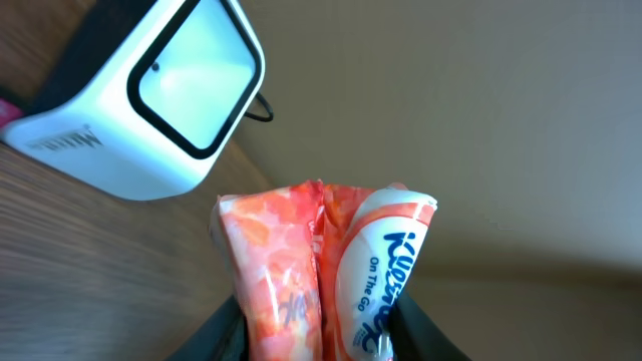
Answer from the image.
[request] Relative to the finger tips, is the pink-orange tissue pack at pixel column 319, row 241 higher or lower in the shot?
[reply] higher
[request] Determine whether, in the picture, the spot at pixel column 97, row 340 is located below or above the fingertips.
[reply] below
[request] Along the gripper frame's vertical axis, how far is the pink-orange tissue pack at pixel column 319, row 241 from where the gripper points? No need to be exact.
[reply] 2 centimeters up
